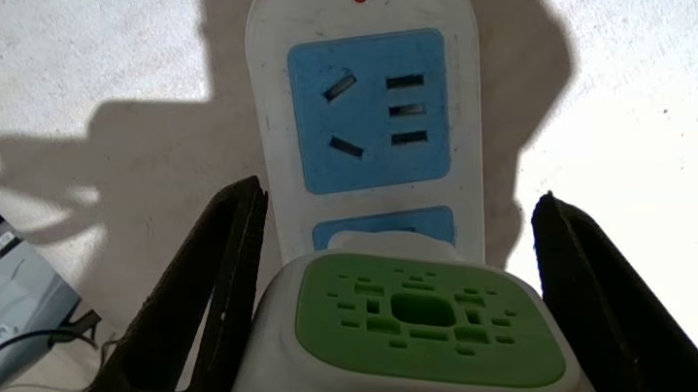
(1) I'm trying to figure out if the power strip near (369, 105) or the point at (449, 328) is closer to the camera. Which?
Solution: The point at (449, 328)
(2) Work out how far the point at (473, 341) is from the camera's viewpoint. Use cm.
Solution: 8.5 centimeters
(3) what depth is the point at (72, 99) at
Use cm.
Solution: 17.8 centimeters
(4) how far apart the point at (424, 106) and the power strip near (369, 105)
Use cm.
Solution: 1.3 centimeters
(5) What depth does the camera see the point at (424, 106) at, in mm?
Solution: 154 millimeters
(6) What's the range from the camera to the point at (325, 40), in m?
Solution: 0.155 meters
